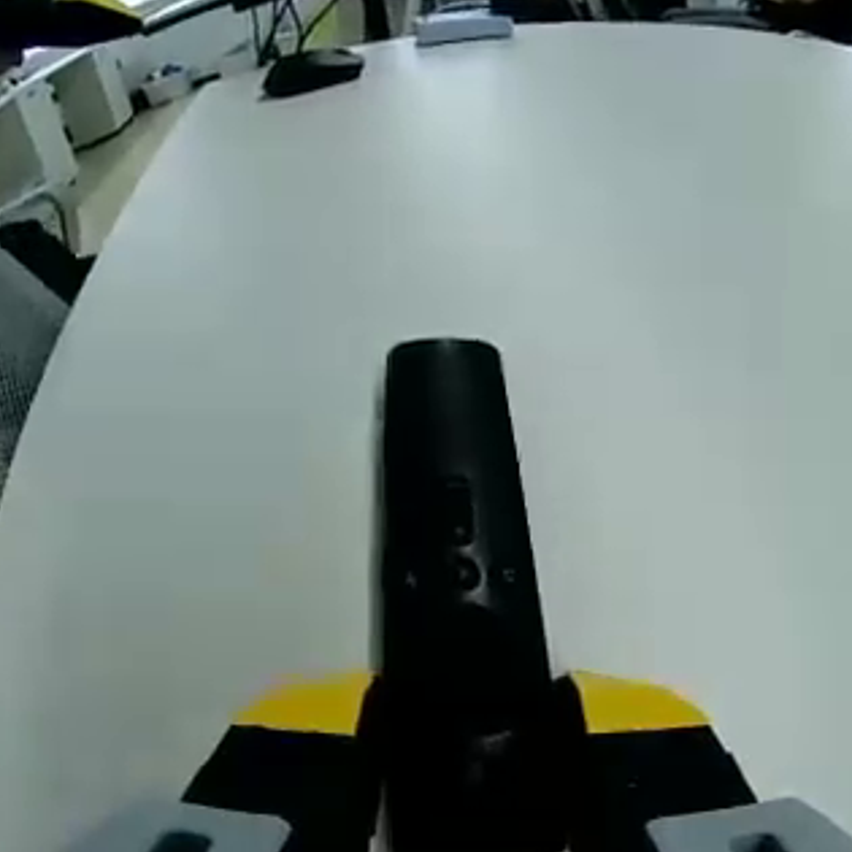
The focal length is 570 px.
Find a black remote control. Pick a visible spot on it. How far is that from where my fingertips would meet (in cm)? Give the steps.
Where the fingertips would meet: at (519, 650), depth ≈ 12.8 cm
Black remote control: at (466, 691), depth ≈ 10.8 cm
Forward = object depth − fingertip depth = 10.8 − 12.8 = -2.0 cm
Right of the fingertips ≈ -1.2 cm
Down from the fingertips ≈ 0.1 cm
Total distance = √(forward² + right² + down²) = √((-2.0)² + (-1.2)² + 0.1²) = 2.3 cm
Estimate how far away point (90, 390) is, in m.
0.217
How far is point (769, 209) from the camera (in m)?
0.264
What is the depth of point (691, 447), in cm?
17.1
